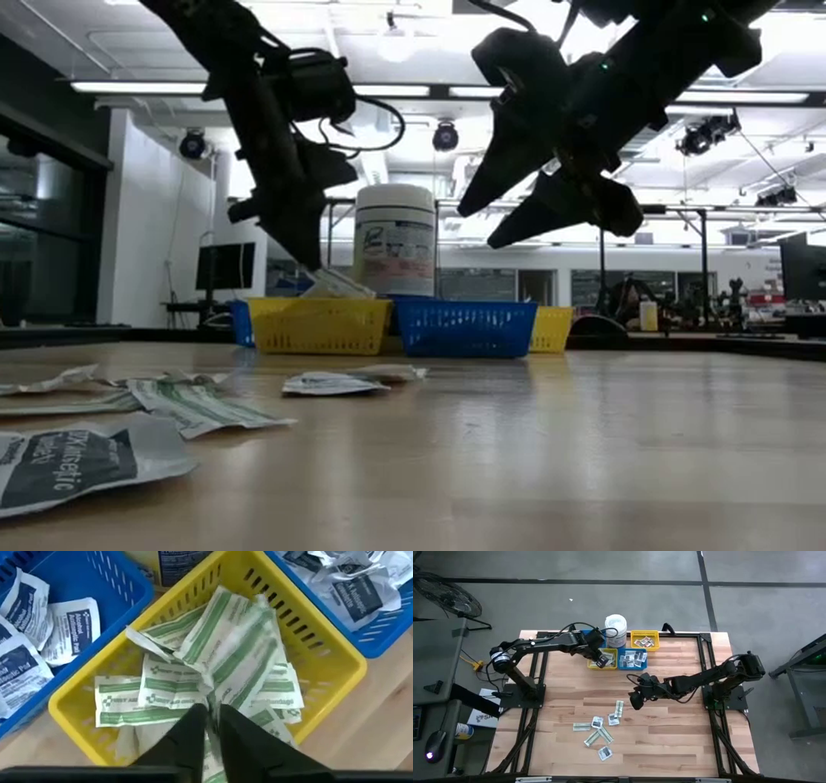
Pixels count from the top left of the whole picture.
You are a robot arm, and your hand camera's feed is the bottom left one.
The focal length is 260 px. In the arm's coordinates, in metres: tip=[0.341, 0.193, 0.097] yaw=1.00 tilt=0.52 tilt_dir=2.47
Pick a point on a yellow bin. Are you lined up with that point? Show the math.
Yellow bin: at (85, 725)
Where the gripper would land: (198, 720)
Offset right in the picture ≈ -0.068 m
Offset up in the picture ≈ -0.003 m
Picture right, in the arm's axes = (cos(yaw), sin(yaw)) = (cos(1.00), sin(1.00)) = (0.540, 0.841)
Picture up, in the arm's axes = (-sin(yaw), cos(yaw)) = (-0.841, 0.540)
Move = offset right * picture right + offset up * picture up = -0.068 * (0.540, 0.841) + (-0.003) * (-0.841, 0.540) = (-0.034, -0.059) m
Target = tip + move = (0.341, 0.193) + (-0.034, -0.059) = (0.307, 0.134) m
Length of the move = sqrt((-0.034)^2 + (-0.059)^2) = 0.068 m
Lined up (within 0.02 m)? 0.068 >= 0.02, so no
